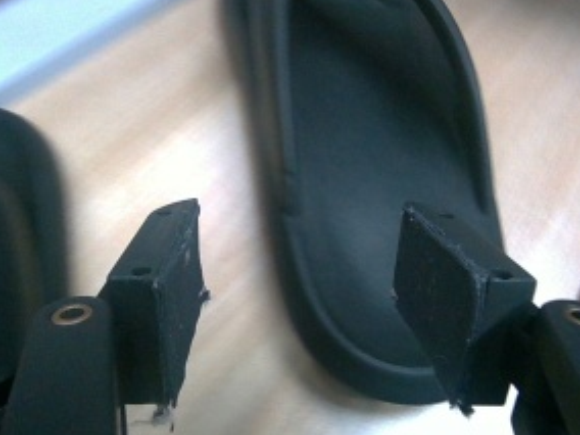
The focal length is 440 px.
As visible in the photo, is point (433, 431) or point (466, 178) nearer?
point (433, 431)

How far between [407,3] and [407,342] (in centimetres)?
16.1

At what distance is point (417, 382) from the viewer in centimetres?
15.5

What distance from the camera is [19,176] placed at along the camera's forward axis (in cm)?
17.3

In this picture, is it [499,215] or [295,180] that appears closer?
[295,180]

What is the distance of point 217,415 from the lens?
15.2 centimetres

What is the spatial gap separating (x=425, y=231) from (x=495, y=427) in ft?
0.35

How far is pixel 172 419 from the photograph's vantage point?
15.0 centimetres

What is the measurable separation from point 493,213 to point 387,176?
0.05 meters

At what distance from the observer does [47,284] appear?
0.15 metres

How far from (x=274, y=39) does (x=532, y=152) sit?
0.471 ft

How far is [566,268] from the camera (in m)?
0.20

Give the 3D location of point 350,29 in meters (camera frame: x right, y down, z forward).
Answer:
(0.031, -0.098, 0.234)

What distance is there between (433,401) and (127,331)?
12.4cm

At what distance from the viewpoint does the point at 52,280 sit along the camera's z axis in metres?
0.15

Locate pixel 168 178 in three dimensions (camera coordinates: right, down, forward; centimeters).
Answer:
(-5.7, -1.8, 20.3)

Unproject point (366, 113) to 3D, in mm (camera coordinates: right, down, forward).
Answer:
(37, -51, 219)

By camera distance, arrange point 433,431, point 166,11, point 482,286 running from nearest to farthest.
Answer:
1. point 482,286
2. point 433,431
3. point 166,11

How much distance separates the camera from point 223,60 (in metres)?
0.25

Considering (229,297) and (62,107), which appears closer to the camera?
(229,297)

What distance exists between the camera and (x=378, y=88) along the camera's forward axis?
0.23 m

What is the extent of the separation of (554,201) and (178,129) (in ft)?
0.61

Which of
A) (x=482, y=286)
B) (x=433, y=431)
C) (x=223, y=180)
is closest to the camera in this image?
(x=482, y=286)
